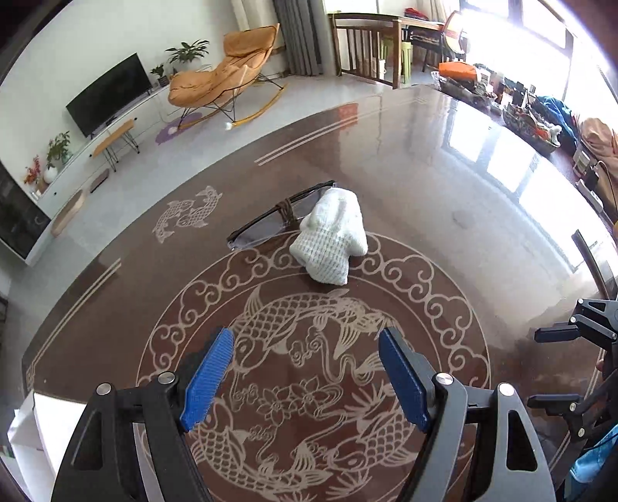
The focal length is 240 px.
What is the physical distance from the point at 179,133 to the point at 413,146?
200.9 centimetres

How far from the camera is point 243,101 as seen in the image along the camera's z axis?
5.312ft

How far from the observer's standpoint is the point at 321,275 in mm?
191

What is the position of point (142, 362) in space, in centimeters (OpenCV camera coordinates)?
(-17.8, 10.5, 20.3)

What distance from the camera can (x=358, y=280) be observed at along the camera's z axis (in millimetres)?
214

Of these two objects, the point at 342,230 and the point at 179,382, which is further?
the point at 342,230

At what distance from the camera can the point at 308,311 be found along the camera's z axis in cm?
20.9

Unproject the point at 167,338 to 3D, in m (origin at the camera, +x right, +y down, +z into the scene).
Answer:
(-0.144, 0.076, 0.213)

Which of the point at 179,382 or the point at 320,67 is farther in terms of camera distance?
the point at 320,67

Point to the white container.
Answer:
(35, 421)

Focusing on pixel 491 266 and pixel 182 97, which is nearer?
pixel 491 266

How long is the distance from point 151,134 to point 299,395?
2.62 metres

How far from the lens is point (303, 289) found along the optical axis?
0.22m

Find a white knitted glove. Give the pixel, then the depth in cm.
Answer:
[332,239], 18.8 cm

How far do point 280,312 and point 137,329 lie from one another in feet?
0.58

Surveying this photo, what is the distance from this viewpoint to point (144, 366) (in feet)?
0.66

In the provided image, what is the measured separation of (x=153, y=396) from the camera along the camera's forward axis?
58 millimetres

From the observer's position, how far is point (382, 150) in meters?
0.30

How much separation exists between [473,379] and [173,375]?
0.22m

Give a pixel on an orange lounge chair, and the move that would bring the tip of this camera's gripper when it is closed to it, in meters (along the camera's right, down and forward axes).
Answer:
(224, 81), offset (-0.466, -1.128, 0.899)
